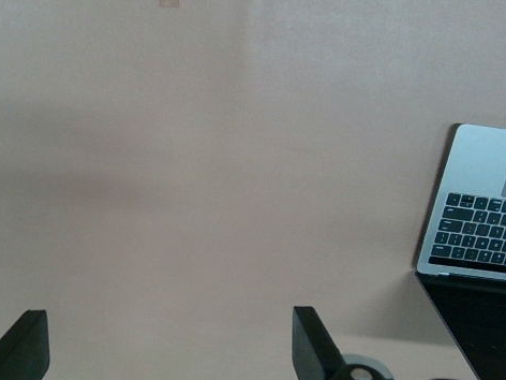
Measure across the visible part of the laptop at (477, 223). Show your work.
Real size ~ 28.9 cm
Opposite edges: (477, 125), (477, 374)
Apparent size = 374 - 125 = 249 px
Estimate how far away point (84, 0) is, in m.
0.494
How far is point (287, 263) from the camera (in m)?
0.574
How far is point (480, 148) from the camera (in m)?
0.527
